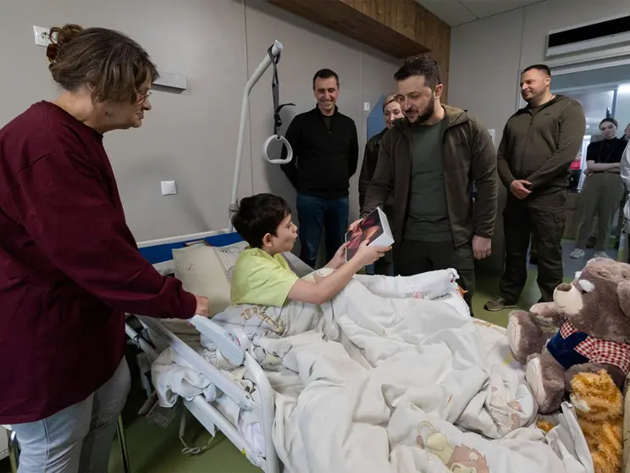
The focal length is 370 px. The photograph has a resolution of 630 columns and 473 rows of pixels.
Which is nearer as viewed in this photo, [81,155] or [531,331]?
[81,155]

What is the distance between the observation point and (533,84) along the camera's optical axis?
2.58 meters

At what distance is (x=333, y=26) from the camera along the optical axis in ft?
9.80

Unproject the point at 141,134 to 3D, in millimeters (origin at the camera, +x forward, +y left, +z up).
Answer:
(1984, 929, 547)

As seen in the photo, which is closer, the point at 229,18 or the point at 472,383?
the point at 472,383

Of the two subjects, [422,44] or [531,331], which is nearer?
[531,331]

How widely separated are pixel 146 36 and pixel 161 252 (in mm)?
1135

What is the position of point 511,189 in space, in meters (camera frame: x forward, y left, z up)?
(2.70, -1.40, 0.34)

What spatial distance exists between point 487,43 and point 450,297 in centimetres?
336

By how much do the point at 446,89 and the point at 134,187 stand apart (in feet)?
11.5

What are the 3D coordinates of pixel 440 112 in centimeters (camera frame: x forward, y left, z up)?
(177, -59, 58)

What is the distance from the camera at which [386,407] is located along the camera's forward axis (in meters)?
0.90

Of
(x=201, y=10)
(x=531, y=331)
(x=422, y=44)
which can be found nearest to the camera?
(x=531, y=331)

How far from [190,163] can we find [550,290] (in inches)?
100

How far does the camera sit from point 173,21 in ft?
6.69

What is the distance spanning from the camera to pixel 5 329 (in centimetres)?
79

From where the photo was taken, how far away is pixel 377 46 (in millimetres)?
3496

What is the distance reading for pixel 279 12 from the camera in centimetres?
261

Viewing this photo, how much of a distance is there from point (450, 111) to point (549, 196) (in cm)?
133

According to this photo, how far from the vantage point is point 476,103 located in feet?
12.9

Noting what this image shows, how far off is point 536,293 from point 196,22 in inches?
127

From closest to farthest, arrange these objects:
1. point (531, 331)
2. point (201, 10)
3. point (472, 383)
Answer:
point (472, 383), point (531, 331), point (201, 10)

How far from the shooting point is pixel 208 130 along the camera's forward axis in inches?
90.6
